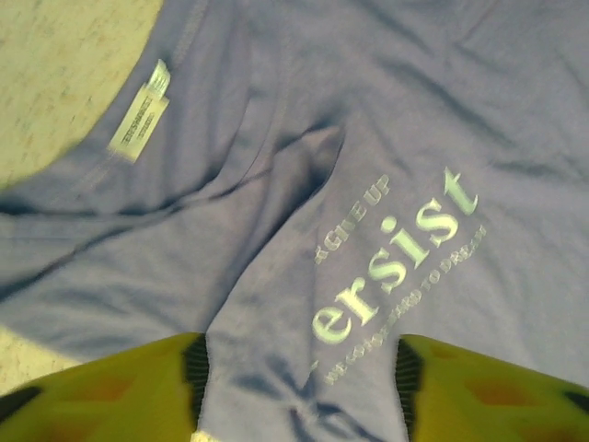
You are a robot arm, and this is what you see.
Prompt: Figure out whether the spot at x=237, y=210 or the spot at x=249, y=24 is nearer the camera.
1) the spot at x=249, y=24
2) the spot at x=237, y=210
Response: 1

Prompt: Figure out whether the spot at x=525, y=120 or the spot at x=361, y=35 is nearer the camera.
1) the spot at x=525, y=120
2) the spot at x=361, y=35
Response: 2

Prompt: Figure out whether the spot at x=414, y=49 or the spot at x=375, y=326 is nearer the camera.
1) the spot at x=414, y=49
2) the spot at x=375, y=326
Response: 1

Prompt: how far away is the spot at x=241, y=250 from the spot at x=375, y=326
1) 0.069 m
2) 0.122 m
Response: 2

Prompt: What distance is the spot at x=241, y=250 from the camera at?
1) 0.374 m
2) 0.240 m
Response: 2

Prompt: From the spot at x=237, y=210, how far is the spot at x=361, y=35?
1) 0.130 m
2) 0.250 m
Response: 1

